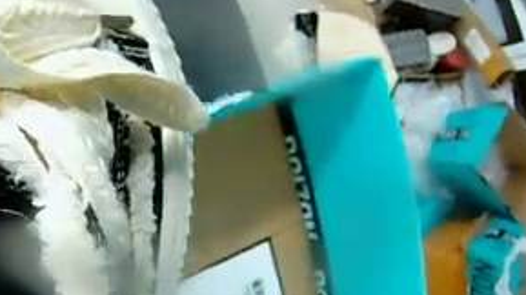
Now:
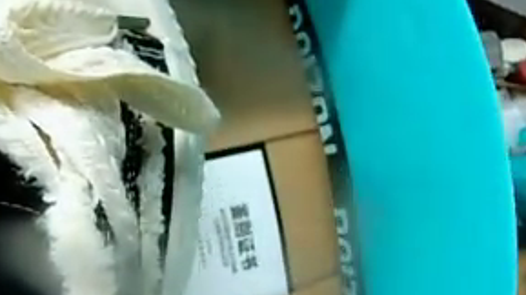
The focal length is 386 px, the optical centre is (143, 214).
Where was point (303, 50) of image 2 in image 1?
[293, 167]
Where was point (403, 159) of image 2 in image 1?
[360, 251]
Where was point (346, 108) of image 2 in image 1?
[324, 214]
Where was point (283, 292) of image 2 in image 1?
out of view
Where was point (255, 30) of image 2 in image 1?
[261, 156]
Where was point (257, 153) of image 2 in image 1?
[265, 244]
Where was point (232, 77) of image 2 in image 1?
[248, 195]
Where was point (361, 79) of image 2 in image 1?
[336, 200]
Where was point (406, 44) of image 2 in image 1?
[369, 191]
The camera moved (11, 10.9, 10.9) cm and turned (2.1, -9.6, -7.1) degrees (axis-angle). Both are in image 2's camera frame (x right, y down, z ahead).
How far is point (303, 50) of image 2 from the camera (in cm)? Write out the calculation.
In image 1: (293, 167)
Lens distortion: too large to triangulate
Estimated depth: about 24.8 cm
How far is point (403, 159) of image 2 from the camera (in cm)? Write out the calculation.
In image 1: (360, 251)
Lens distortion: too large to triangulate
Estimated depth: about 18.4 cm
